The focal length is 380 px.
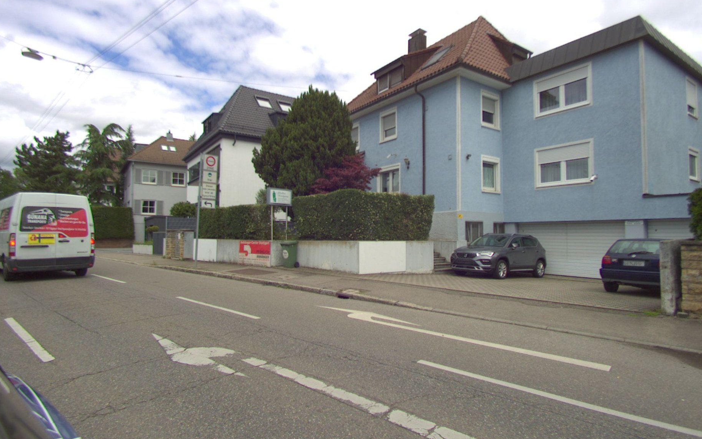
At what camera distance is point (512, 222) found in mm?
16386

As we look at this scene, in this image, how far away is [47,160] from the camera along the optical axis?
42336 mm

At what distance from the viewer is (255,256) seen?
14.1 meters

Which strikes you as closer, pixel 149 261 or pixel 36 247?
pixel 36 247

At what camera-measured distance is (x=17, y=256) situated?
9404mm

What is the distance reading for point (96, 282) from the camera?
8.76 meters

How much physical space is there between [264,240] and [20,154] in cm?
4795

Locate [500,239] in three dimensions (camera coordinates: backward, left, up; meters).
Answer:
(-14.86, -5.78, -0.74)

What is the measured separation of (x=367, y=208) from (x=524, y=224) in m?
8.00

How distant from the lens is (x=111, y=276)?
1006 cm

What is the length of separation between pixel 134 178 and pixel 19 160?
21279 mm

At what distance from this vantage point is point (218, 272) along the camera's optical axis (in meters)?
11.7

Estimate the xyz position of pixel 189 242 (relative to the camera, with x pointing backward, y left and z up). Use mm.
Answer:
(-17584, 7527, -1055)

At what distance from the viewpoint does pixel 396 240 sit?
1280 centimetres

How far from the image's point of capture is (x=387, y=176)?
62.7ft

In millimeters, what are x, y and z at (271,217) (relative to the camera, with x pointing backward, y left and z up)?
(-14208, 2975, 57)

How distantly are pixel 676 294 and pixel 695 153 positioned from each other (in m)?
11.3

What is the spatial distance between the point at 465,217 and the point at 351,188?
18.1ft

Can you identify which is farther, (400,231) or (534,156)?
(534,156)

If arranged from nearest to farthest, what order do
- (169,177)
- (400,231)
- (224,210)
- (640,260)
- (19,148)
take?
(640,260) → (400,231) → (224,210) → (169,177) → (19,148)

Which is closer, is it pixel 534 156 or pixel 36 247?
pixel 36 247

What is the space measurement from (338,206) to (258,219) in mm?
3701

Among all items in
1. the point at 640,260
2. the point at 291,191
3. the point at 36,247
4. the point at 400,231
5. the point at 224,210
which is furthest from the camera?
the point at 224,210
